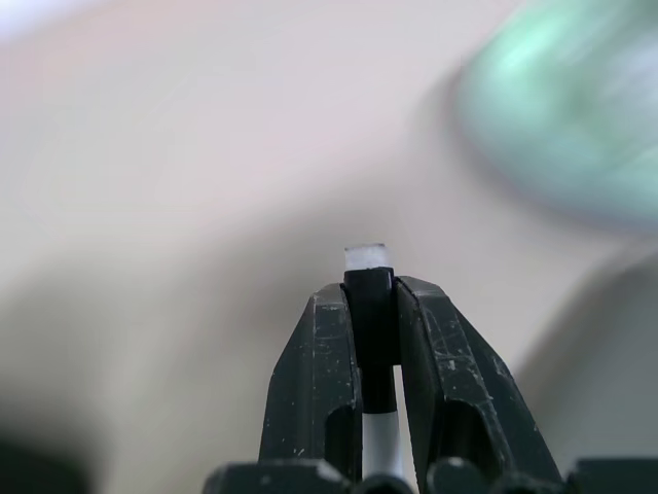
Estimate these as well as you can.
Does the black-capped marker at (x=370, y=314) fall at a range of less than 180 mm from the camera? Yep
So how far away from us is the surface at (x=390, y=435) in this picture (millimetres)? Roughly 96 mm
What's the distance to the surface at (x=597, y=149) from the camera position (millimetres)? Roughly 227 mm
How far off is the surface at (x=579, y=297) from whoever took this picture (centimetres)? Roughly 18.5 cm
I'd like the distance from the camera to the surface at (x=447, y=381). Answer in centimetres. Roughly 6.4 cm
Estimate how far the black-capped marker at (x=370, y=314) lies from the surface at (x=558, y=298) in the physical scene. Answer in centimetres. Roughly 13.3 cm
